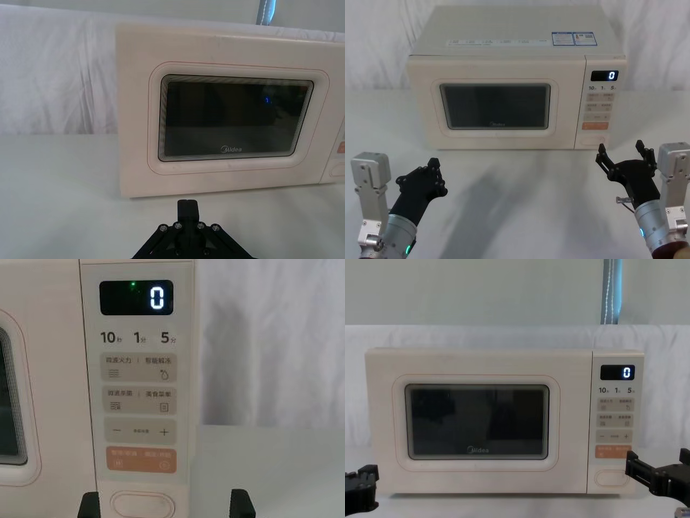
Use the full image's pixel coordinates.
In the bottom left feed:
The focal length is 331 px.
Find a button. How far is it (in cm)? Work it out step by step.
Location: (144, 504)
Endpoints: (110, 503), (174, 506)
Apparent size = √((174 − 110)² + (506 − 503)²) = 64 px
True size ≈ 5.7 cm
Depth = focal length × true size / apparent size = 331 × 5.7 / 64 = 29.5 cm
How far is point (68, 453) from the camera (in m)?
0.287
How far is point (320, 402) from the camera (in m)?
0.611
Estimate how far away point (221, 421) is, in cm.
64.8
